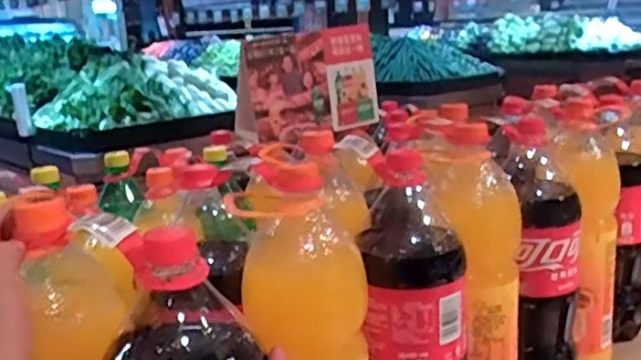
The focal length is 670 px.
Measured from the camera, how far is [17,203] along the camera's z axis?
421 mm

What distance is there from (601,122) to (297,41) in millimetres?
426

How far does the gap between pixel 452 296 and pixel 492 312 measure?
98 mm

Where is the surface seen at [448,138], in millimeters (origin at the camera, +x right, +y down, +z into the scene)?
(130, -42, 677)

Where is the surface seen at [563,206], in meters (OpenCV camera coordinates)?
(0.261, 0.029, 0.715)

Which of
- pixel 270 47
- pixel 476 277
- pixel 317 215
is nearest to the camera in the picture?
pixel 317 215

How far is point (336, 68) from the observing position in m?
0.998

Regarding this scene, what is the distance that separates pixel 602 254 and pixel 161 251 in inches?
23.06

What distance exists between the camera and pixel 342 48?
1023 mm

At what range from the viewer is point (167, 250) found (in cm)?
37.6

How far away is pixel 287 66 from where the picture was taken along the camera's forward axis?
95.7cm

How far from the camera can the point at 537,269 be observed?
699mm

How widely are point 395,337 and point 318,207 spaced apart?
14.6 centimetres

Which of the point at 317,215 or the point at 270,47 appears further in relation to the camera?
the point at 270,47

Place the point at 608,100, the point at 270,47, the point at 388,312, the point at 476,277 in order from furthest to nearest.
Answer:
1. the point at 270,47
2. the point at 608,100
3. the point at 476,277
4. the point at 388,312

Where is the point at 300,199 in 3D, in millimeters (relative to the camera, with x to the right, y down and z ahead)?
(-14, 14, 488)

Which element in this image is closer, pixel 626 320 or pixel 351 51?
pixel 626 320

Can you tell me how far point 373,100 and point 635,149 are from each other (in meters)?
0.384

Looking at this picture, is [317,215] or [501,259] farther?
[501,259]

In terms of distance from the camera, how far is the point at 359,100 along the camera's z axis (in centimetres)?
103.0

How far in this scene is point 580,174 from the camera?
777mm

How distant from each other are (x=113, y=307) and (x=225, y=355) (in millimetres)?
99

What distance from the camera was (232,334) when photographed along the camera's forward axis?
402 millimetres
